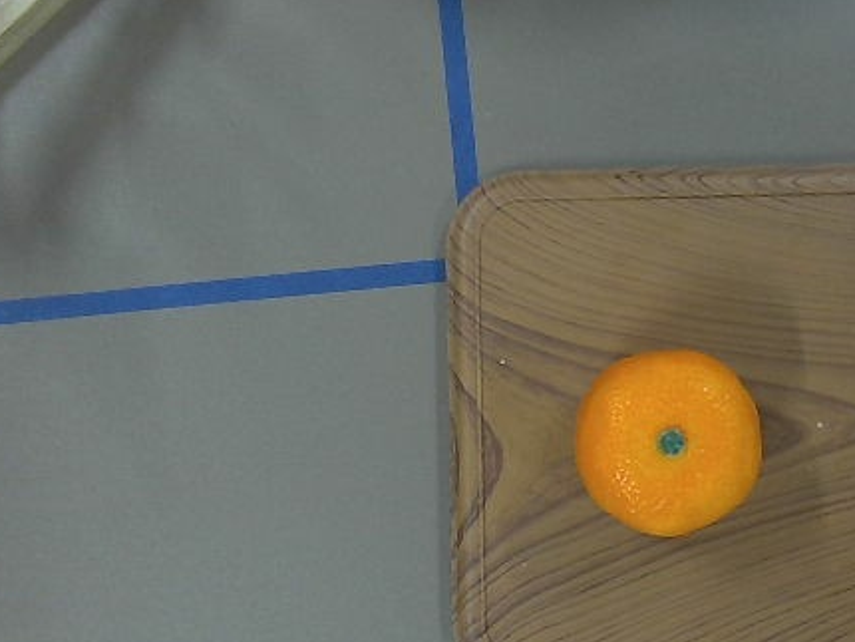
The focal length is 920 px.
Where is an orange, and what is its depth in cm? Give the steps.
Location: (667, 422)
Endpoints: (575, 443), (760, 443)
Size in pixels = 760 - 575 = 185 px
True size ~ 6.7 cm
Depth = focal length * true size / size in pixels = 920 * 6.7 / 185 = 33.3 cm
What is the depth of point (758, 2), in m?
0.403
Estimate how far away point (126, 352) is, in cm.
39.8
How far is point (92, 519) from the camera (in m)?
0.394
